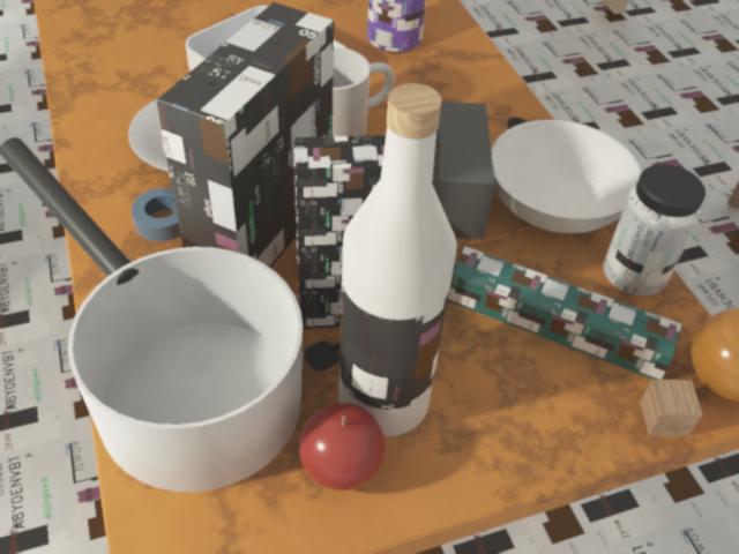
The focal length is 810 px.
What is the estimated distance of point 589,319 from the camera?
0.699 m

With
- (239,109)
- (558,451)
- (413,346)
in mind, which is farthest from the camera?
(558,451)

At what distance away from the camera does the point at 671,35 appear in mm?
2257

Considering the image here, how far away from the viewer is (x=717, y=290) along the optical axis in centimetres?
161.0

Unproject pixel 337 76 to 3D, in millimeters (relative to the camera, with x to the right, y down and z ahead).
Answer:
(-36, -227, 916)

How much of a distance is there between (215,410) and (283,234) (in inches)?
7.51

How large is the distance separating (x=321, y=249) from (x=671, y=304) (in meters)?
0.347

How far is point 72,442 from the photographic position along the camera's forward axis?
1317 mm

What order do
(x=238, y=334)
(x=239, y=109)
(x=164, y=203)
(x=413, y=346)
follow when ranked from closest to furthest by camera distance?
(x=413, y=346) → (x=239, y=109) → (x=238, y=334) → (x=164, y=203)

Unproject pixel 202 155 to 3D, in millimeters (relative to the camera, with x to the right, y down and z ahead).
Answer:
(-130, -95, 628)

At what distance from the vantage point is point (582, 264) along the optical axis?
79.3cm

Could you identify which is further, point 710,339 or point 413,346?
point 710,339

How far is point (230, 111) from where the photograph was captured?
603 millimetres

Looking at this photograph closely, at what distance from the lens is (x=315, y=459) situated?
58.5cm

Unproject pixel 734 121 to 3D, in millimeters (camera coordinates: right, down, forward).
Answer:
(904, -384, 1995)

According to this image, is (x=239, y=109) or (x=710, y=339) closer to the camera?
(x=239, y=109)

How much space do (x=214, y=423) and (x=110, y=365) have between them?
167 mm

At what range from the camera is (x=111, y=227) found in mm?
798

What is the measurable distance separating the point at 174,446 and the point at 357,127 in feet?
1.477

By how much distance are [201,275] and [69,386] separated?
2.725 feet

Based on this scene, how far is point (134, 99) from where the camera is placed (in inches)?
37.01

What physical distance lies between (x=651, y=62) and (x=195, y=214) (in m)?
1.803
